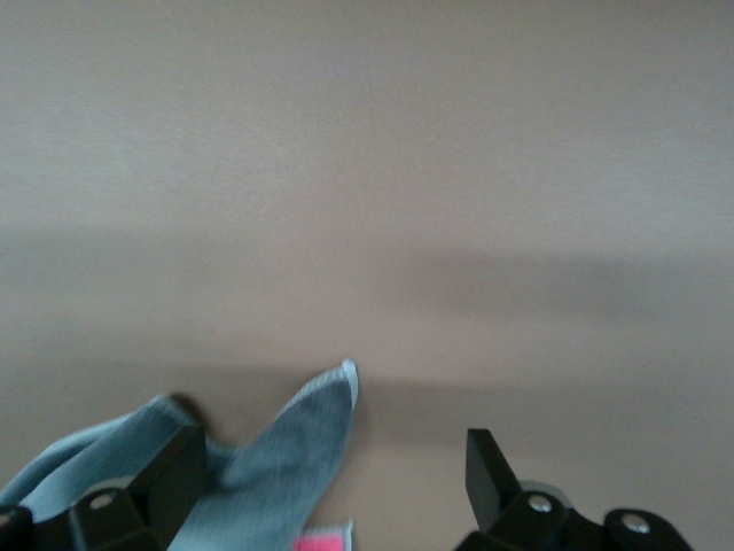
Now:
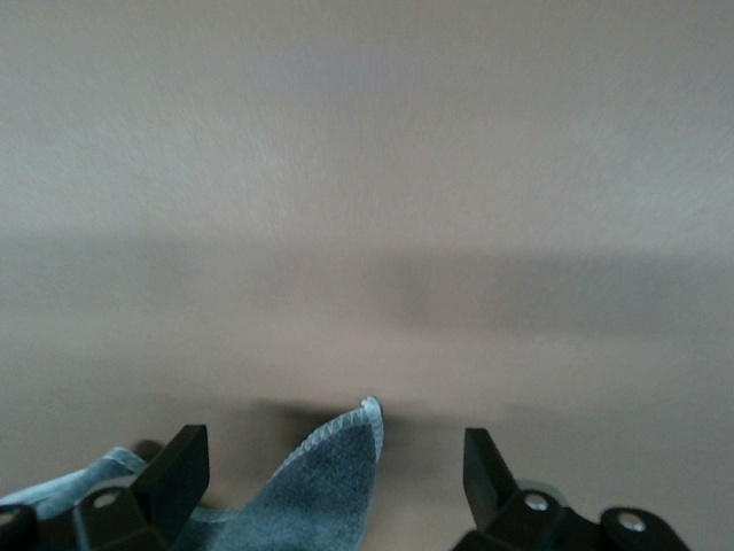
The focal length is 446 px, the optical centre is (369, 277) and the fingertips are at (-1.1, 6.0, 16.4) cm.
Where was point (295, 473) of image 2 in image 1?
[290, 415]
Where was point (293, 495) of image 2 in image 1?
[289, 431]
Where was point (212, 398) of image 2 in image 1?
[227, 360]
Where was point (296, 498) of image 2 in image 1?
[291, 434]
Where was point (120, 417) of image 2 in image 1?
[158, 374]
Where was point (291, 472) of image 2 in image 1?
[288, 415]
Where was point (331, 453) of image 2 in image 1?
[319, 400]
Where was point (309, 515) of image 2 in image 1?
[301, 444]
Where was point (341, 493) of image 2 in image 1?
[325, 430]
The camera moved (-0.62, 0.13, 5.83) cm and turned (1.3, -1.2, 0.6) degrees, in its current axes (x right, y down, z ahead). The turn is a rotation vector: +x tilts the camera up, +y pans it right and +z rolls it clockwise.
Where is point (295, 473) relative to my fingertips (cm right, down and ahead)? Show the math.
In image 1: (290, 415)
Lens distortion: small
Corrected for the turn = (290, 415) rotated by (-1.3, 1.2, -0.6) degrees = (301, 426)
Parallax in y = 426 - 473 = -47 px
Pixels from centre = 426 - 277 = 149 px
Depth = (focal length * move down - pixels from centre * move ahead) / parallax = (446 * 0.13 - 149 * 5.83) / (-47) = (57.98 - 868.67) / (-47) = -810.69 / (-47) = 17.2 cm
Right of the camera = (x - centre x) * depth / focal length = (295 - 369) * 17.2 / 446 = -2.9 cm
Down from the camera = (y - centre y) * depth / focal length = (473 - 277) * 17.2 / 446 = 7.6 cm
Offset = (right, down, depth) - fingertips = (-2.9, 7.6, 17.2) - (-1.1, 6.0, 16.4) = (-1.8, 1.6, 0.8) cm
Between the fingers? maybe
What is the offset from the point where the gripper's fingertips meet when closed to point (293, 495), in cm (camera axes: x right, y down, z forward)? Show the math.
In image 1: (289, 431)
Lens distortion: small
Corrected for the turn = (289, 431) rotated by (-1.3, 1.2, -0.6) degrees = (300, 443)
Parallax in y = 443 - 495 = -52 px
Pixels from centre = 443 - 277 = 166 px
Depth = (focal length * move down - pixels from centre * move ahead) / parallax = (446 * 0.13 - 166 * 5.83) / (-52) = (57.98 - 967.78) / (-52) = -909.8 / (-52) = 17.5 cm
Right of the camera = (x - centre x) * depth / focal length = (293 - 369) * 17.5 / 446 = -3.0 cm
Down from the camera = (y - centre y) * depth / focal length = (495 - 277) * 17.5 / 446 = 8.6 cm
Offset = (right, down, depth) - fingertips = (-3.0, 8.6, 17.5) - (-1.1, 6.0, 16.4) = (-1.9, 2.6, 1.1) cm
Between the fingers? no
